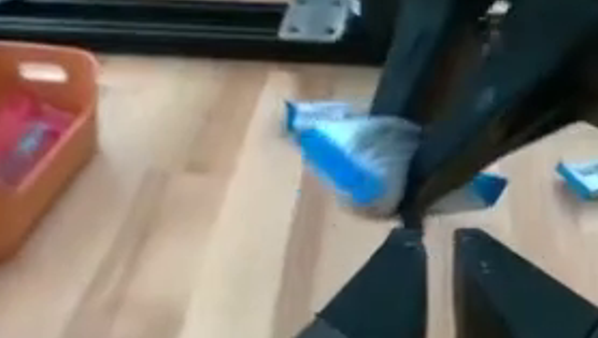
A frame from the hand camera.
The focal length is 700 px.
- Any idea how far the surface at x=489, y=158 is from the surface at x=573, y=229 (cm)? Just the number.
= 24.7
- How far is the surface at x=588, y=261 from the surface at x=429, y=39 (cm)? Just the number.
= 25.2
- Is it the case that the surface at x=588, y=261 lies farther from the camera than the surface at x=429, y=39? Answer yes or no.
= Yes.
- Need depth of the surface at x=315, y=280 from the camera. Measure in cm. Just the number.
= 38.5
